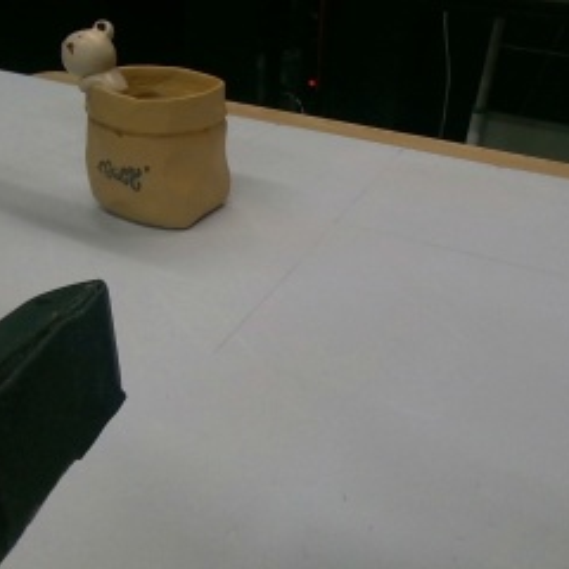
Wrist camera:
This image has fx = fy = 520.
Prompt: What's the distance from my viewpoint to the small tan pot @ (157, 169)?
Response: 281 millimetres

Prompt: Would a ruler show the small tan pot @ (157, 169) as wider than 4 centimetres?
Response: yes

